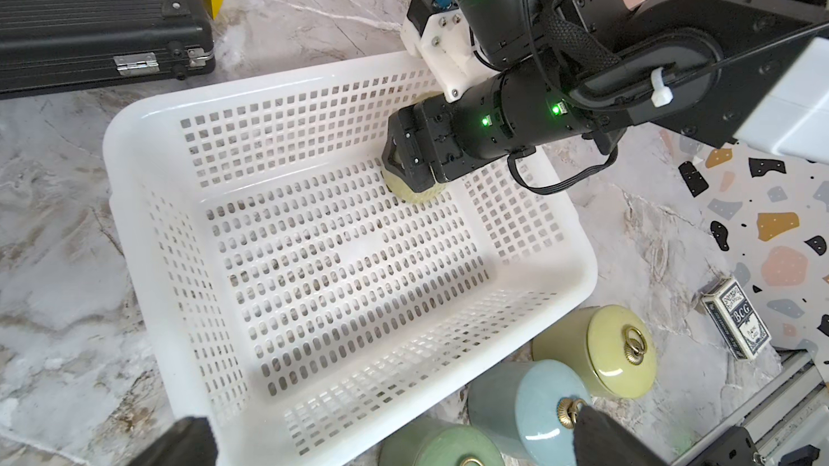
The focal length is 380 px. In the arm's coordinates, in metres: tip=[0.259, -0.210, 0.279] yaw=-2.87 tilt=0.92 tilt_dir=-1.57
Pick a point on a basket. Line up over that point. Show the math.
Basket: pixel (331, 302)
Where the gripper would land: (293, 401)
Gap right in the picture: about 0.028 m
Gap up in the picture: about 0.082 m
Picture right, in the arm's axes = (cos(yaw), sin(yaw)) = (cos(-2.87), sin(-2.87)) = (-0.963, -0.268)
Picture up, in the arm's axes = (-sin(yaw), cos(yaw)) = (0.268, -0.963)
Move = gap right * picture right + gap up * picture up = 0.028 * (-0.963, -0.268) + 0.082 * (0.268, -0.963) = (-0.005, -0.086) m
Target = tip + move = (0.259, -0.210) + (-0.005, -0.086) = (0.254, -0.296) m
Length of the move = sqrt((-0.005)^2 + (-0.086)^2) = 0.086 m
Lined up before the move (within 0.02 m)? 0.086 >= 0.02, so no
